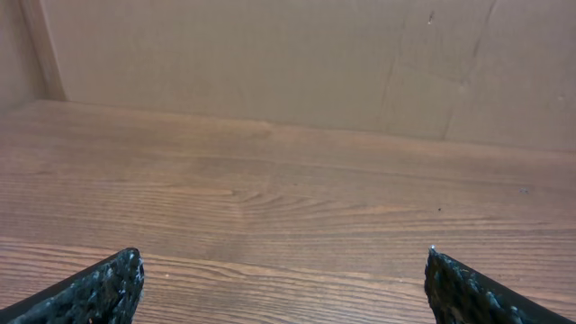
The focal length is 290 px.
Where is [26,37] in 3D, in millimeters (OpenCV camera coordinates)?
(-518, -247, 572)

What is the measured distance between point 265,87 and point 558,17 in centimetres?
53.6

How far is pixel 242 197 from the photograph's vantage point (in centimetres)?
39.2

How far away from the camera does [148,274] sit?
0.278 metres

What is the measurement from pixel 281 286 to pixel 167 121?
0.434m

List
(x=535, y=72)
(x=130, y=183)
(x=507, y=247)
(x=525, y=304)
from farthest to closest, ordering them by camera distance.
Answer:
(x=535, y=72) > (x=130, y=183) > (x=507, y=247) > (x=525, y=304)

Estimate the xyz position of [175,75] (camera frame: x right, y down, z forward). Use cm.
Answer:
(-22.9, -17.7, 59.0)

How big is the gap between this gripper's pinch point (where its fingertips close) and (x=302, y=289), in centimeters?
20.4

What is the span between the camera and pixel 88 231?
0.317 metres

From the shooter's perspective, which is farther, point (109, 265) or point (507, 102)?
point (507, 102)

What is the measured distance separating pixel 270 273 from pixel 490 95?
56.3cm

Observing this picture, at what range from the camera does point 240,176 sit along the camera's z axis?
1.427ft

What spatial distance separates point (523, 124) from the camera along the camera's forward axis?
1.976 feet

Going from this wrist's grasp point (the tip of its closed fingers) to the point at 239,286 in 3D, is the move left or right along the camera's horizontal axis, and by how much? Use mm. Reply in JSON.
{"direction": "left", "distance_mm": 45}

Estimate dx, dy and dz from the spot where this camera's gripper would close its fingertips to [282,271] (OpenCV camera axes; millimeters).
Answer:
(-6, 76, 199)

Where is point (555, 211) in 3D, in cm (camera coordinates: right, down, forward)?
(39.1, 7.3, 42.4)

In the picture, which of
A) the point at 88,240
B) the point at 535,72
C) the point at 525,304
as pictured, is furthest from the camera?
the point at 535,72

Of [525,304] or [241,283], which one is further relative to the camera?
[241,283]

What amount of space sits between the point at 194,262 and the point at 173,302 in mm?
45

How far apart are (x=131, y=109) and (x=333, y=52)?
0.437 meters

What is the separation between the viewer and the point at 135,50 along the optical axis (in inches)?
22.46

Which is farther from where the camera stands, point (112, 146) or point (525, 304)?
point (112, 146)

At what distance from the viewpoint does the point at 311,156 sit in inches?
19.90

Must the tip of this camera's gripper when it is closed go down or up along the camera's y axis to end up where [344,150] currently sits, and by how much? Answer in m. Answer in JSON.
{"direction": "up", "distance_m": 0.055}

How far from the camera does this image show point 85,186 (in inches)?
15.10

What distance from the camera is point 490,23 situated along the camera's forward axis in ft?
1.695

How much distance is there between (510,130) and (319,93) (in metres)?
0.410
